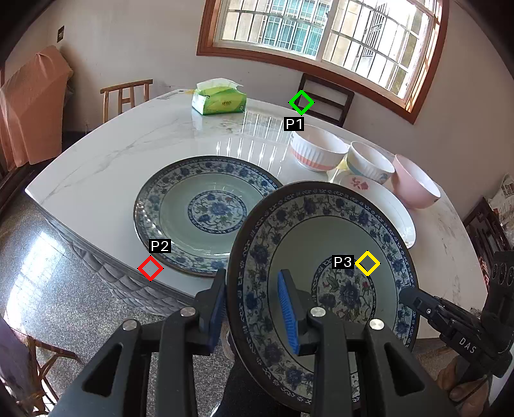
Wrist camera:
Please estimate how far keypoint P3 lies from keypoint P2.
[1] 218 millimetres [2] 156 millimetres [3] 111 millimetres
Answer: 1
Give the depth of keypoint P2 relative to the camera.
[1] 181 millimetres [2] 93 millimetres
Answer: 1
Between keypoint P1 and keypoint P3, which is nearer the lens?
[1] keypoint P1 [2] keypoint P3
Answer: 2
